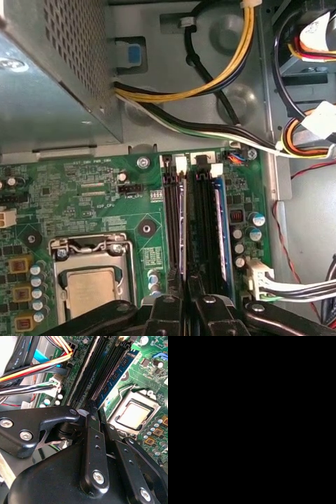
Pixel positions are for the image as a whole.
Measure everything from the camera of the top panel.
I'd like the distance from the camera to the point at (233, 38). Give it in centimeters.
20.1
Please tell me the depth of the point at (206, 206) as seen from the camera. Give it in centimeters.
17.4
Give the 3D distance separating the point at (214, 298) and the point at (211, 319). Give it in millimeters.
18
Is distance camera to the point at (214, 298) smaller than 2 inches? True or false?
false
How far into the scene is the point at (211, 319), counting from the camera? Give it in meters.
0.085
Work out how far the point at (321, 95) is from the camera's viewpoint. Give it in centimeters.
19.6
